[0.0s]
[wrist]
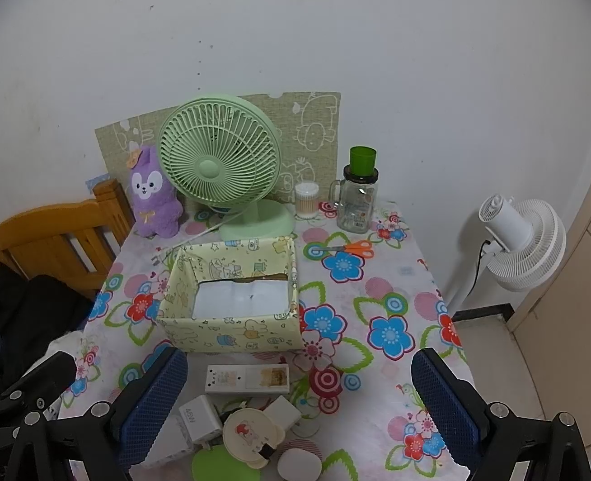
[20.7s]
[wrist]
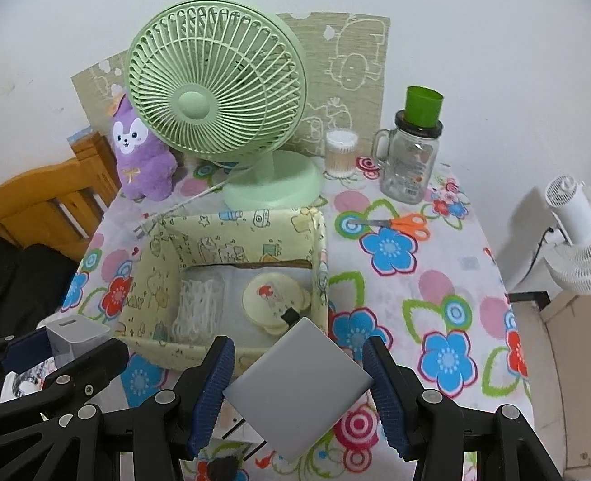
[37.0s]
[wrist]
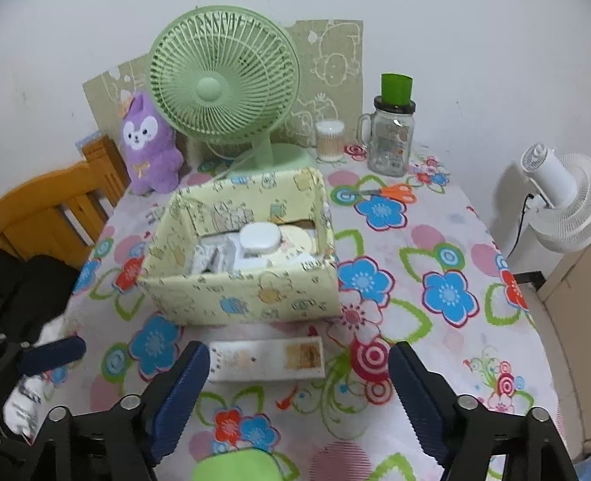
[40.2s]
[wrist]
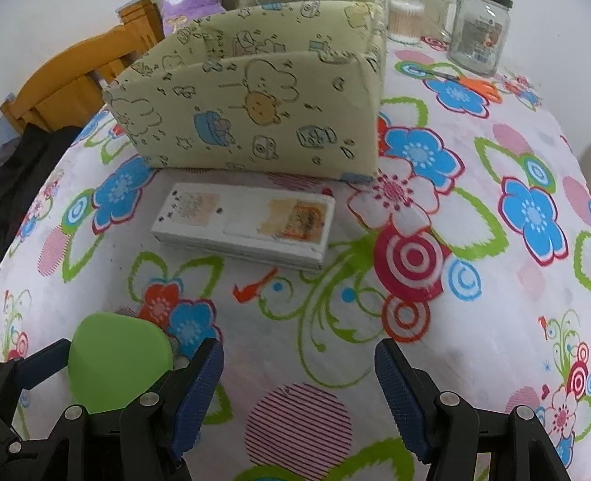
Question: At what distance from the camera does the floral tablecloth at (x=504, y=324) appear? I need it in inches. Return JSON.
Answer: {"answer_in": 5.3}

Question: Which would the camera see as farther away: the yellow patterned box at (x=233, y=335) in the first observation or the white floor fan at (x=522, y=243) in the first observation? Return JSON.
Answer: {"answer": "white floor fan"}

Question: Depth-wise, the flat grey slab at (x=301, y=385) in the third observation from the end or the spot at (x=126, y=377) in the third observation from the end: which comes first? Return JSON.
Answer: {"answer": "flat grey slab at (x=301, y=385) in the third observation from the end"}

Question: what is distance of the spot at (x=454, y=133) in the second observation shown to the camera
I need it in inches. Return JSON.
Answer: {"answer_in": 18.6}

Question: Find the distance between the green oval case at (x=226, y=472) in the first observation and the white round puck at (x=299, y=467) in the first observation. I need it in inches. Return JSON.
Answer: {"answer_in": 3.8}

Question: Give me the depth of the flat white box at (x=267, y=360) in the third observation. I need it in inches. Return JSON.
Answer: {"answer_in": 10.1}

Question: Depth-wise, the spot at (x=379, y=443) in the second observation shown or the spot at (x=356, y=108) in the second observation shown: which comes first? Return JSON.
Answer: {"answer": "spot at (x=379, y=443) in the second observation shown"}

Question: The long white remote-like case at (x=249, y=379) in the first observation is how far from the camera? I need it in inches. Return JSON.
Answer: {"answer_in": 13.7}

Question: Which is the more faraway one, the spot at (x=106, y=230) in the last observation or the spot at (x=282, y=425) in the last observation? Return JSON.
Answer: {"answer": "spot at (x=106, y=230) in the last observation"}

